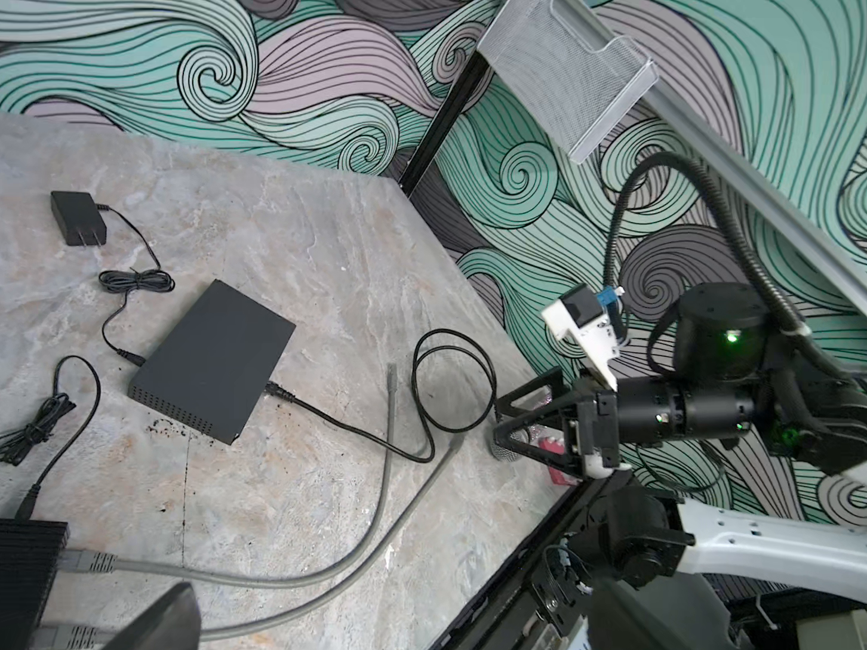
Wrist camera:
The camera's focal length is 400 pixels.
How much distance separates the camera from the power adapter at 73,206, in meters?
0.420 meters
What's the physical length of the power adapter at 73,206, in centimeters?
5.9 centimeters
